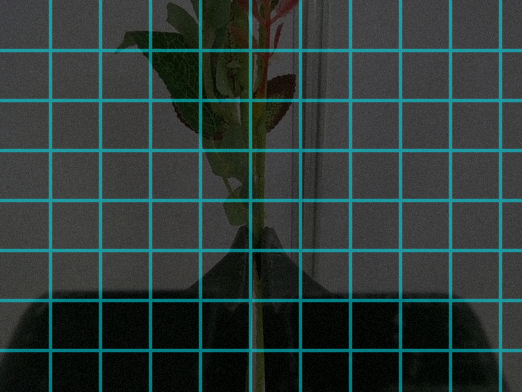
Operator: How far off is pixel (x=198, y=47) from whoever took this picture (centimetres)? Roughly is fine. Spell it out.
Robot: Eleven centimetres
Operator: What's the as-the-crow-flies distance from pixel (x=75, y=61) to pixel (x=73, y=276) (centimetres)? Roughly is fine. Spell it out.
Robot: Fourteen centimetres
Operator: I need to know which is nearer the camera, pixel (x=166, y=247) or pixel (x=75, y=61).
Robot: Pixel (x=75, y=61)
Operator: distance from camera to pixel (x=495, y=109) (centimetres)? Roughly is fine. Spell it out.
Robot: Twenty-eight centimetres
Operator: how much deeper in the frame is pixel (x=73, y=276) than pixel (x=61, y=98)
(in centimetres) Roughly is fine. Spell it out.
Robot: Three centimetres
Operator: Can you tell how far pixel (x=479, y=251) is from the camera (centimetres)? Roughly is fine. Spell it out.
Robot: Thirty-one centimetres
